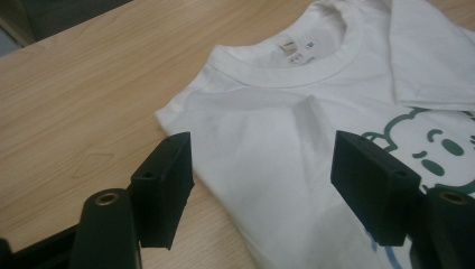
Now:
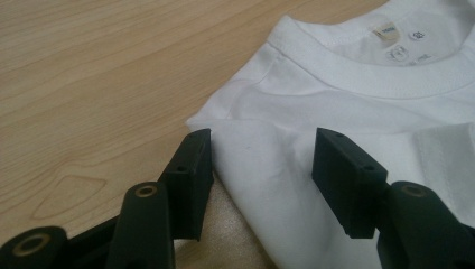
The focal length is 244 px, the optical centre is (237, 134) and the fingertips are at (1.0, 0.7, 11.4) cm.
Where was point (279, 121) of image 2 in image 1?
[212, 109]
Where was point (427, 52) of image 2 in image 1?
[314, 55]
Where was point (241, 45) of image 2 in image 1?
[193, 65]
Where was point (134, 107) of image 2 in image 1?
[127, 111]
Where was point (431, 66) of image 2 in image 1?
[311, 65]
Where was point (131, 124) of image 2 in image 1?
[126, 122]
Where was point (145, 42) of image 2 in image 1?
[132, 71]
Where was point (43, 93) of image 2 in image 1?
[72, 110]
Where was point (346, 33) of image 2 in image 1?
[261, 49]
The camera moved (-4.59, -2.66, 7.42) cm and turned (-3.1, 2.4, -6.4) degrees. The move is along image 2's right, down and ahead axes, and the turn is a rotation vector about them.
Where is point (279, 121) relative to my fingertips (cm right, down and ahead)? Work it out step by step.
Match in image 1: (212, 109)
Lens distortion: small
Without the rotation = (212, 109) rotated by (3.1, -2.4, 6.4) degrees = (205, 92)
Disparity in x = 205 - 279 = -74 px
Pixels from centre = 205 - 237 = -32 px
Depth = (focal length · move right - pixels from centre · move ahead) / disparity = (244 · (-4.59) - (-32) · 7.42) / (-74) = (-1119.96 - (-237.44)) / (-74) = -882.52 / (-74) = 11.9 cm
Right of the camera = (x - centre x) · depth / focal length = (279 - 237) · 11.9 / 244 = 2.0 cm
Down from the camera = (y - centre y) · depth / focal length = (121 - 134) · 11.9 / 244 = -0.6 cm
Offset = (right, down, depth) - fingertips = (2.0, -0.6, 11.9) - (1.0, 0.7, 11.4) = (1.0, -1.3, 0.5) cm
Between the fingers? maybe
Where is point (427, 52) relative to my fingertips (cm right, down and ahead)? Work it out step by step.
Match in image 1: (314, 55)
Lens distortion: small
Without the rotation = (314, 55) rotated by (3.1, -2.4, 6.4) degrees = (313, 50)
Disparity in x = 313 - 427 = -114 px
Pixels from centre = 313 - 237 = 76 px
Depth = (focal length · move right - pixels from centre · move ahead) / disparity = (244 · (-4.59) - 76 · 7.42) / (-114) = (-1119.96 - 563.92) / (-114) = -1683.88 / (-114) = 14.8 cm
Right of the camera ≈ 11.7 cm
Down from the camera ≈ -5.0 cm
Offset = (right, down, depth) - fingertips = (11.7, -5.0, 14.8) - (1.0, 0.7, 11.4) = (10.7, -5.7, 3.4) cm
Between the fingers? no
